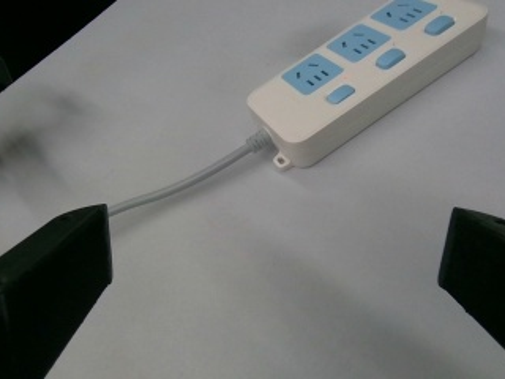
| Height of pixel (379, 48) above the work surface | 0.028 meters. |
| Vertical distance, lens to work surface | 0.191 meters. |
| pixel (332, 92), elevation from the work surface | 0.028 meters. |
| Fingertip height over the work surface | 0.099 meters. |
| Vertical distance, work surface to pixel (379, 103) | 0.015 meters. |
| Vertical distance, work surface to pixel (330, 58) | 0.028 meters. |
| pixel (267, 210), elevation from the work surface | 0.000 meters. |
